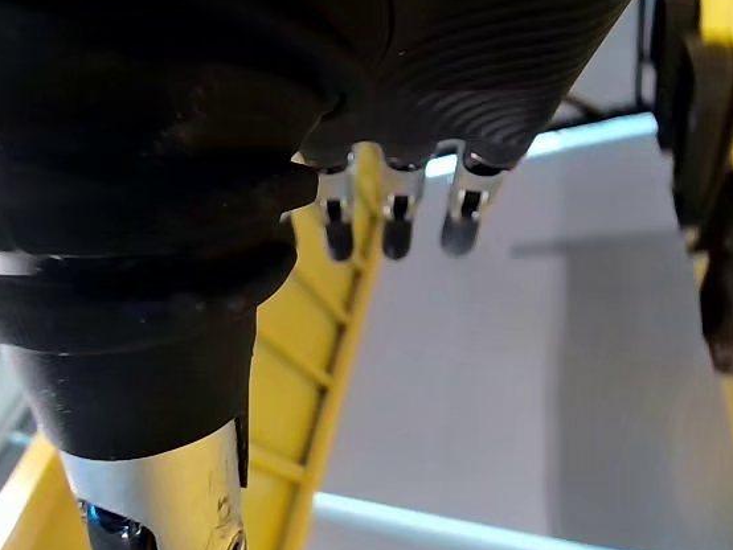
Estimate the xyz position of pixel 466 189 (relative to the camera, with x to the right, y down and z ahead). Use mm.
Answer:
(36, -31, 153)

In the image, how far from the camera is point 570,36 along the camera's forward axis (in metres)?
0.070

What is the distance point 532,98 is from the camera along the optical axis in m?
0.083

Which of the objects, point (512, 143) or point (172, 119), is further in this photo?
point (512, 143)

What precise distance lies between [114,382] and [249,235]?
31mm

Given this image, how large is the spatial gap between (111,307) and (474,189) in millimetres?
129

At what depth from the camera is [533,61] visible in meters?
0.075

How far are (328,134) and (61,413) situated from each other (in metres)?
0.081

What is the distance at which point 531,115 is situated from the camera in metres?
0.088

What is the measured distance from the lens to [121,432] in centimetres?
6.5

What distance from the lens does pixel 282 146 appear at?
0.205 feet

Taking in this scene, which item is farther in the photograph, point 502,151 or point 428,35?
point 502,151

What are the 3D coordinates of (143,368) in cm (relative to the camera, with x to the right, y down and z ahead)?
(-3.5, 1.5, 6.1)

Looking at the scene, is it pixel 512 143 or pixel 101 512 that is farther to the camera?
pixel 512 143

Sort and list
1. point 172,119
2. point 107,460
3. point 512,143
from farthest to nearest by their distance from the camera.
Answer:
point 512,143 → point 107,460 → point 172,119

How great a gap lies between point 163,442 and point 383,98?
3.09 inches

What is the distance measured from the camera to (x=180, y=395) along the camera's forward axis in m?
0.066

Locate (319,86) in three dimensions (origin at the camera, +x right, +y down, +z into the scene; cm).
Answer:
(-0.7, -2.9, 6.3)

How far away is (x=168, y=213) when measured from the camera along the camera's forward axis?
0.166ft

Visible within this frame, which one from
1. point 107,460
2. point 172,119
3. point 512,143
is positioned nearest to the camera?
point 172,119

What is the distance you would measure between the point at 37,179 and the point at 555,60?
0.265 ft

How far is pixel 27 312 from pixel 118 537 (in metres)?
0.051

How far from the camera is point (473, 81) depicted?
79 millimetres
